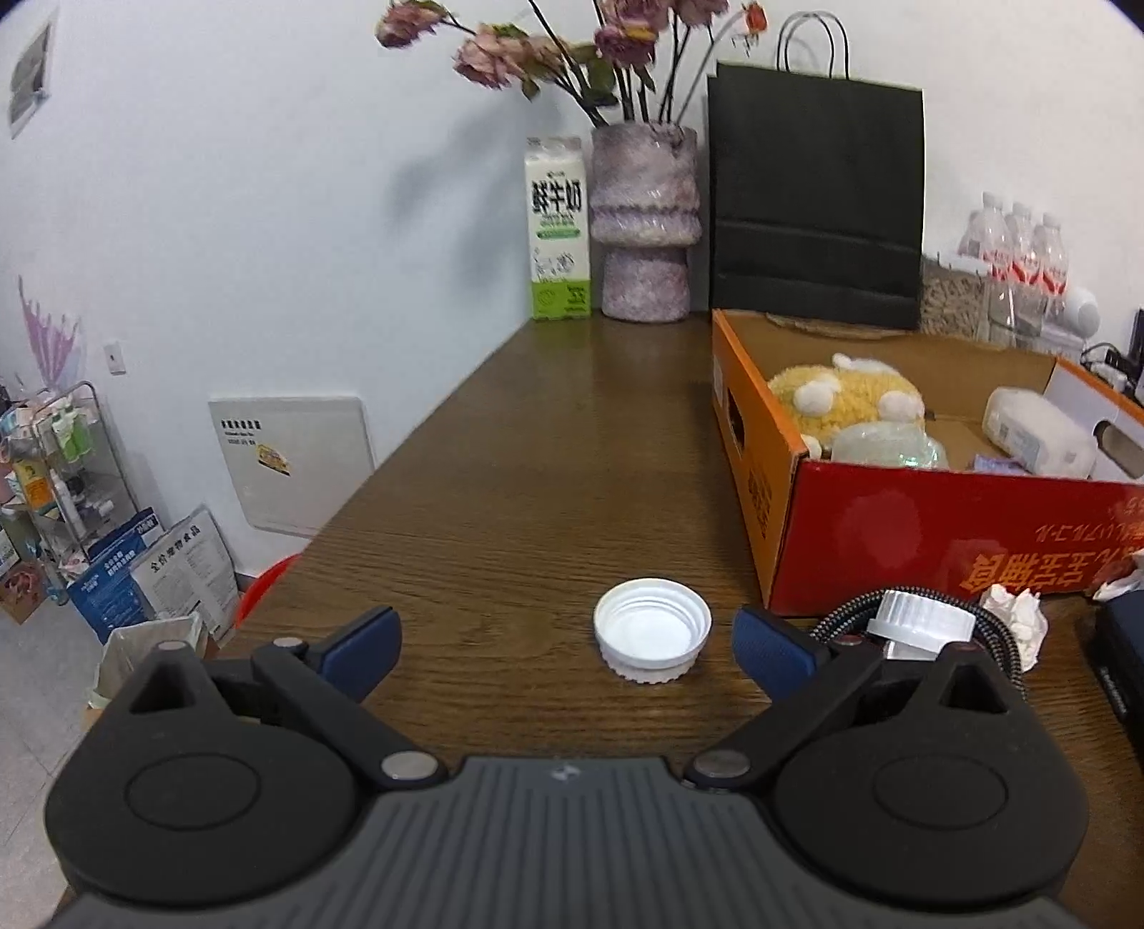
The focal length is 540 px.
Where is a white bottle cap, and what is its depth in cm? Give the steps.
Pixel: (653, 624)
Opposite edges: (595, 630), (709, 630)
Span in the image = 709 − 595 = 114 px
Actual span ≈ 4.0 cm
Distance = focal length × actual span / span in the image = 540 × 4.0 / 114 = 18.9 cm
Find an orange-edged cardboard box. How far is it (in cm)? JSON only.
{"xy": [831, 530], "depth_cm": 17.1}
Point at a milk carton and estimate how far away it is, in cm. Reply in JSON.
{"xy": [554, 162], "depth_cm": 55.4}
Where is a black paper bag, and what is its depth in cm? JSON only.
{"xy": [816, 162], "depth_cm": 48.0}
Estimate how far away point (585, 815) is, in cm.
5.1
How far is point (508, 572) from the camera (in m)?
0.236
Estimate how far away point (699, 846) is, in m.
0.045
